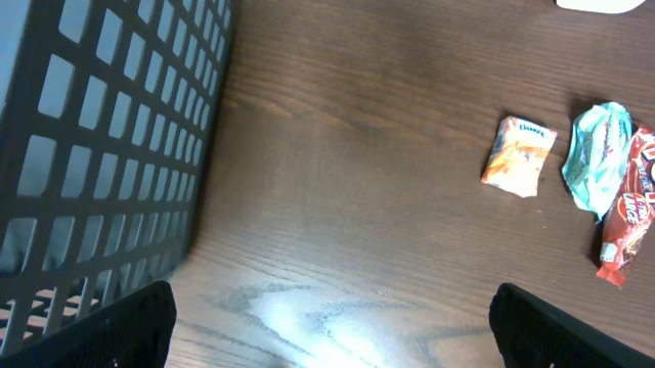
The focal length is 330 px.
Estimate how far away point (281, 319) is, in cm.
36.6
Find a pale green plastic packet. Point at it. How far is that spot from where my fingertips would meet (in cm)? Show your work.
Where the fingertips would meet: pixel (326, 302), depth ≈ 9.5 cm
Pale green plastic packet: pixel (597, 163), depth ≈ 32.6 cm
Ahead = object depth - fingertip depth = 32.6 - 9.5 = 23.1 cm
Right of the fingertips ≈ 26.6 cm
Down from the fingertips ≈ -5.5 cm
Total distance = √(ahead² + right² + down²) = √(23.1² + 26.6² + (-5.5)²) = 35.7 cm
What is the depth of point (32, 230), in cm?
14.1
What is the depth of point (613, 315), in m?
0.353
